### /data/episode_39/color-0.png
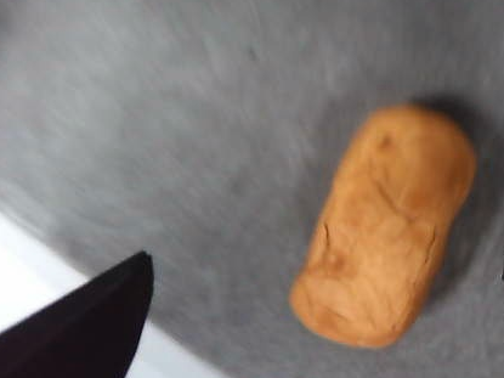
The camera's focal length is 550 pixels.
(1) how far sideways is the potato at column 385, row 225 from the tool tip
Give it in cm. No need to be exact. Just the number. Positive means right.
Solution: 2
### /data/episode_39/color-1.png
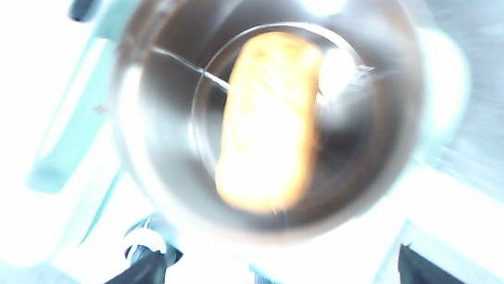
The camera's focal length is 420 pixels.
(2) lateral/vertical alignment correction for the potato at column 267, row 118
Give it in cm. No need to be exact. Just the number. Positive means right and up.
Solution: [-1, 2]
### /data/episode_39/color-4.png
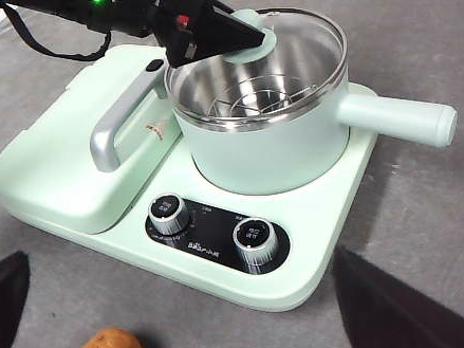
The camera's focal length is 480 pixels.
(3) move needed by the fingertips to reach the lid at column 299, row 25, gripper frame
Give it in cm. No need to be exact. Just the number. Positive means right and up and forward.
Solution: [11, 2, 33]
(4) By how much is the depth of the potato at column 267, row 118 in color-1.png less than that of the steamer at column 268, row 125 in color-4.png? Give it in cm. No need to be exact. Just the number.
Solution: 16
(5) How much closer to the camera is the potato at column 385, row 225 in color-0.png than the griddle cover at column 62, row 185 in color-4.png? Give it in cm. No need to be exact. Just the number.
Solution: 28
